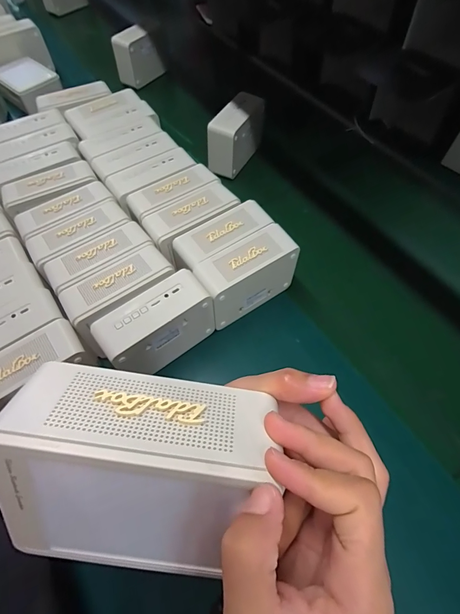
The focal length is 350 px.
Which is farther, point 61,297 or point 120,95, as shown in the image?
point 120,95

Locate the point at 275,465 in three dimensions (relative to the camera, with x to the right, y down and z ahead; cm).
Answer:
(2.0, 6.9, 15.1)

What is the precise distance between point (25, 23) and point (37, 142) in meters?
0.46

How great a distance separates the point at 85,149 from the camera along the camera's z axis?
0.57 meters

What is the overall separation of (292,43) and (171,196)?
550 mm

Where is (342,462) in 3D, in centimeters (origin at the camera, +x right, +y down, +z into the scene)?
(5.2, 7.1, 16.0)

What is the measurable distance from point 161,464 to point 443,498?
1.326ft

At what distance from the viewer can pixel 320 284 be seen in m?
0.55

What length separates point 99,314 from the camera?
0.40 m

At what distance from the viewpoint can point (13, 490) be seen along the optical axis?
16.9cm

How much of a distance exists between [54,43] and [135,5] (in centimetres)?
43.6

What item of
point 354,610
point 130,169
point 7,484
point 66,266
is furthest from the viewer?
point 130,169

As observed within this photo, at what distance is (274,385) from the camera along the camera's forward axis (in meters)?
0.20

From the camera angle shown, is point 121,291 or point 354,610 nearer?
point 354,610

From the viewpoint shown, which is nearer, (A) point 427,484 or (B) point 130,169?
(A) point 427,484

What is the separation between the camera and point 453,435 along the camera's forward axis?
435 mm

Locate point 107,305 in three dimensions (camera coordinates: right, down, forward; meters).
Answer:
(-0.145, -0.002, 0.411)

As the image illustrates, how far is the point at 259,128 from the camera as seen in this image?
714 mm

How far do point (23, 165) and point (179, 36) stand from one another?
1017mm

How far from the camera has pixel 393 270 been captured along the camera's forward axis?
55.0 centimetres

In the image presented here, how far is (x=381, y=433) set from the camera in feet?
1.50

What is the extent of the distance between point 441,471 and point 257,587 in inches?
15.38

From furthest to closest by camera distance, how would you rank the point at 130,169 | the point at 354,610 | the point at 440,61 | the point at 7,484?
the point at 440,61 → the point at 130,169 → the point at 7,484 → the point at 354,610
